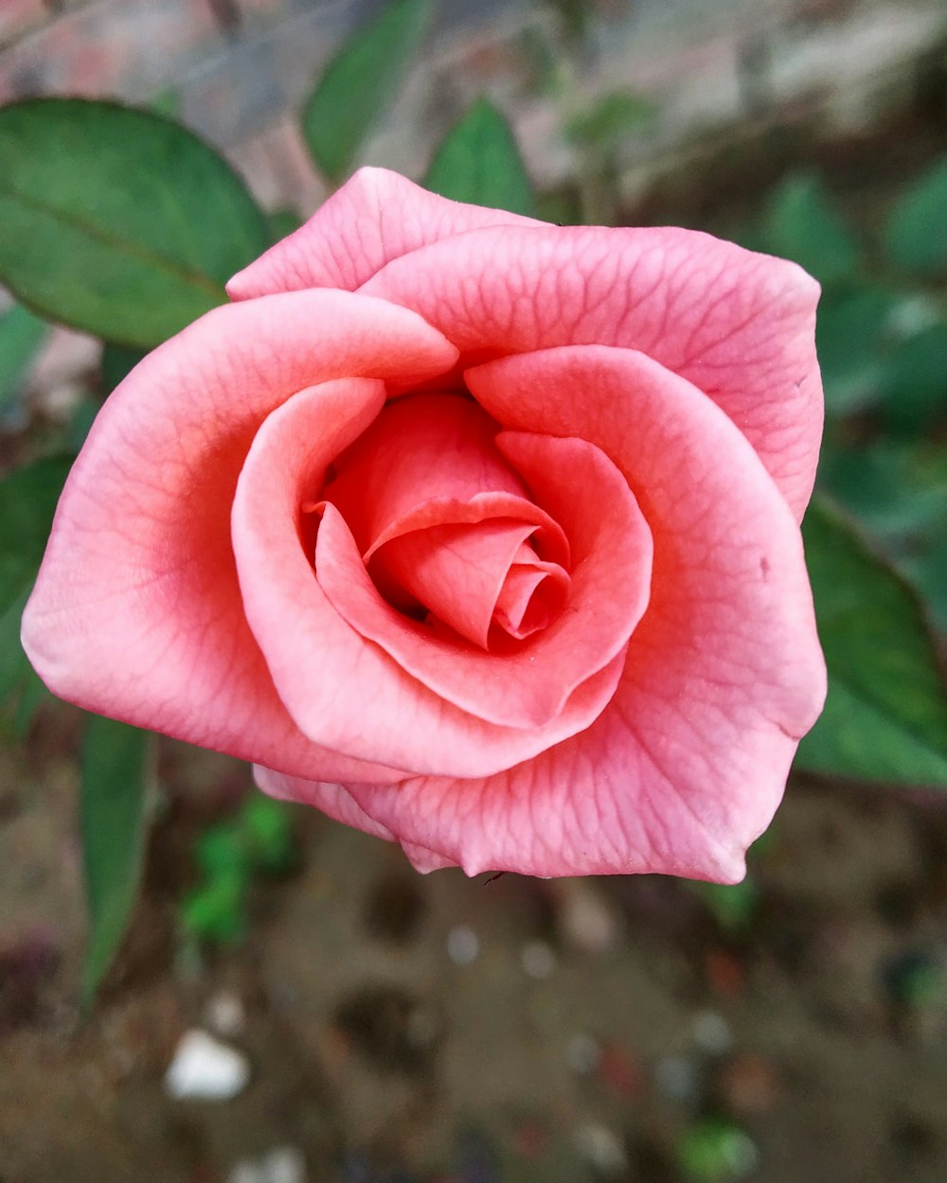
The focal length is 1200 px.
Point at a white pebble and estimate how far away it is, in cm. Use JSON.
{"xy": [206, 1069], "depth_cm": 38.1}
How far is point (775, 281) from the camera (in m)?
0.118
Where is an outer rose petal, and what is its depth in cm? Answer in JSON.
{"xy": [680, 654], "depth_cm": 12.9}
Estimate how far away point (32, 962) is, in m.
0.397
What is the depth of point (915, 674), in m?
0.173
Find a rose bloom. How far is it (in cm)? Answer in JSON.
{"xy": [467, 536], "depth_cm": 13.1}
